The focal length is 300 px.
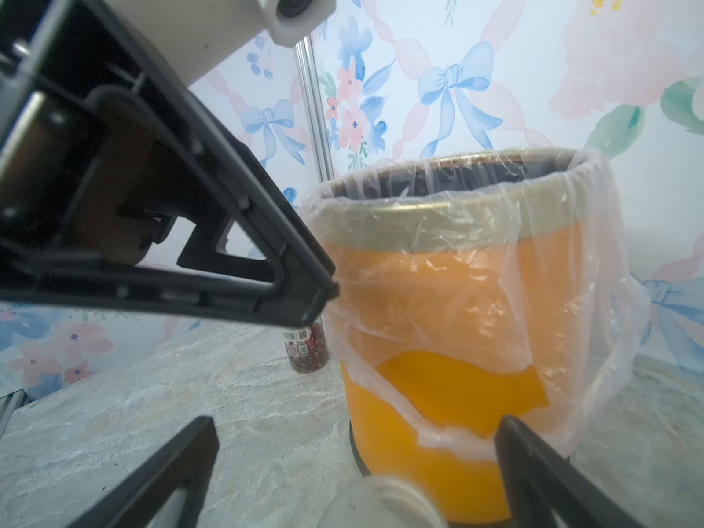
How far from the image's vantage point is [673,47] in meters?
0.30

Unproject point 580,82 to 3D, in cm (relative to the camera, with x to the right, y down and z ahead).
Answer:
(28.8, -21.3, 36.4)

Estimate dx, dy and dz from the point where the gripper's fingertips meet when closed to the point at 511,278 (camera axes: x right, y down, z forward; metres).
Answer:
(0.087, -0.043, 0.070)

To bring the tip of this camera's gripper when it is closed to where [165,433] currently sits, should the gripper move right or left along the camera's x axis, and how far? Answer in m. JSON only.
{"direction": "left", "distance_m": 0.261}

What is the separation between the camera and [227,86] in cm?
70.0

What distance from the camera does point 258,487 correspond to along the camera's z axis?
32.2cm

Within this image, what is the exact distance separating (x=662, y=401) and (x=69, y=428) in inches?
31.42

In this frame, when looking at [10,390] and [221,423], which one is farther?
[10,390]

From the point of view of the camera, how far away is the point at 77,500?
1.139 ft

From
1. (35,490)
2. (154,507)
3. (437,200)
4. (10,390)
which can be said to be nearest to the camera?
(154,507)

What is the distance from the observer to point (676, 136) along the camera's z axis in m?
0.31

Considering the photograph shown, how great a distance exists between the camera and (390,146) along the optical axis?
65.9 cm

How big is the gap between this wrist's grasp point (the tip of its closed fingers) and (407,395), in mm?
134

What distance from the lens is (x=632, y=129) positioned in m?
0.34

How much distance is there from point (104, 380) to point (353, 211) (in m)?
0.62

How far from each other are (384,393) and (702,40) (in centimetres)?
44.1

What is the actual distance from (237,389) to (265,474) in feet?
0.54

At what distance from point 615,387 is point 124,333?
0.81 m

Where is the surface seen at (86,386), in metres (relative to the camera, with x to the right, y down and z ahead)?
(-0.480, 0.206, 0.548)

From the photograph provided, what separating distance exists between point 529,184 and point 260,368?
0.47 meters

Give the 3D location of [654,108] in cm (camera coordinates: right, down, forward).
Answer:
(33.7, -16.1, 32.0)

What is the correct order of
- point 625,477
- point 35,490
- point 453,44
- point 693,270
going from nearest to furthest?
point 625,477
point 693,270
point 35,490
point 453,44

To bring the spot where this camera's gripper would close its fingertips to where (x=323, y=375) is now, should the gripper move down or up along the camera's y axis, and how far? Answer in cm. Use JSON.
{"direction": "down", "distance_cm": 11.0}

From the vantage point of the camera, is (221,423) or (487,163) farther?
(221,423)

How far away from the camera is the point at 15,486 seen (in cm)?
38.2

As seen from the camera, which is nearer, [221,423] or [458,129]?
[221,423]

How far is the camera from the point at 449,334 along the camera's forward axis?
18.0 centimetres
